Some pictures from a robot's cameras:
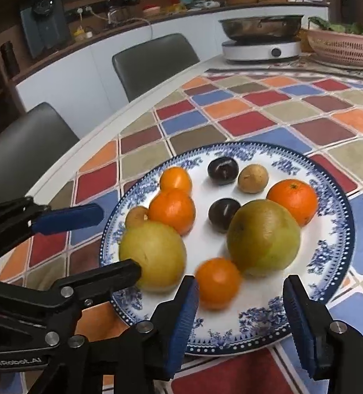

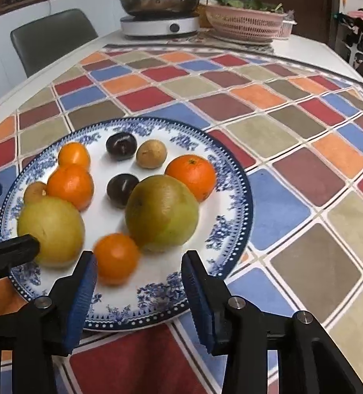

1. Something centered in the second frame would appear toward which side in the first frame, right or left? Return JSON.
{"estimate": "right"}
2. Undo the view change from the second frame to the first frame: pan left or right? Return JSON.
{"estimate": "right"}
